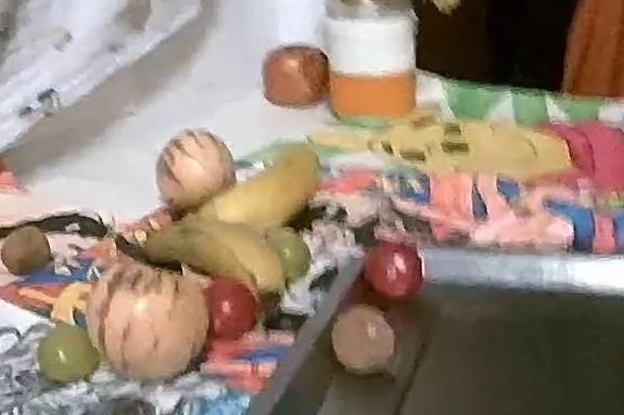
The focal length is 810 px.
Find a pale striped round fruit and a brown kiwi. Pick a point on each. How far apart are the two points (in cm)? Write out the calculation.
Pale striped round fruit: pixel (149, 323), depth ≈ 33.8 cm
Brown kiwi: pixel (24, 246), depth ≈ 45.8 cm
Difference in the image plane ≈ 9.6 cm
Depth difference = 45.8 - 33.8 = 12.0 cm
Total distance = √(difference in the image plane² + depth difference²) = √(9.6² + 12.0²) = 15.4 cm
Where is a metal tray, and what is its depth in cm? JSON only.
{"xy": [613, 410], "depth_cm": 31.2}
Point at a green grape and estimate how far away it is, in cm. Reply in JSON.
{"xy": [65, 353], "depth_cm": 35.7}
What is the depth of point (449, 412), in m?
0.327
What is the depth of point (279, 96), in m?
0.773
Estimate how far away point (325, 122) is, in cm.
72.9
